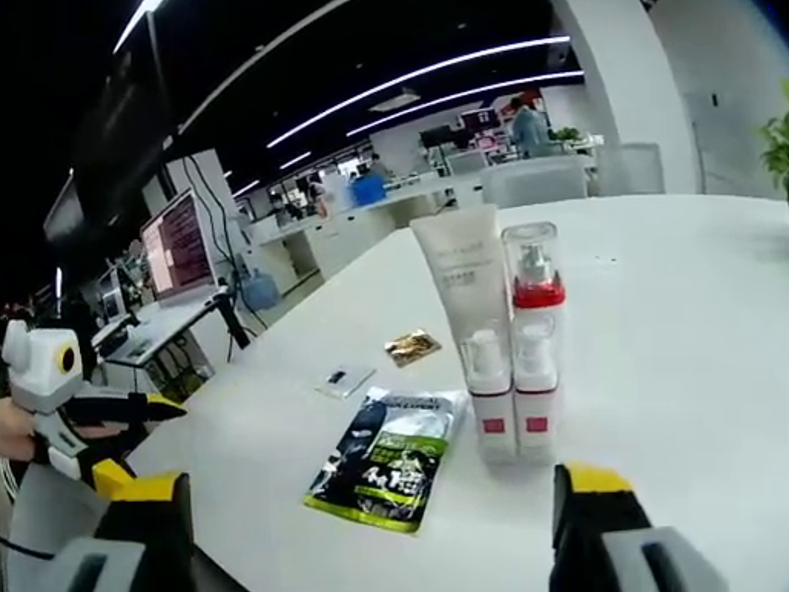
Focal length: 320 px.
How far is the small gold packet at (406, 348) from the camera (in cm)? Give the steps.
Real size ~ 6.3 cm
Edge pixels: (390, 355), (433, 338)
Size in the image = sqrt((433 - 390)**2 + (355 - 338)**2) = 46 px
Depth = focal length * real size / size in the image = 320 * 6.3 / 46 = 43.8 cm
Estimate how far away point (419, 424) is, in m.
0.300
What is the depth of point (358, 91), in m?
3.857
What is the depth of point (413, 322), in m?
0.499
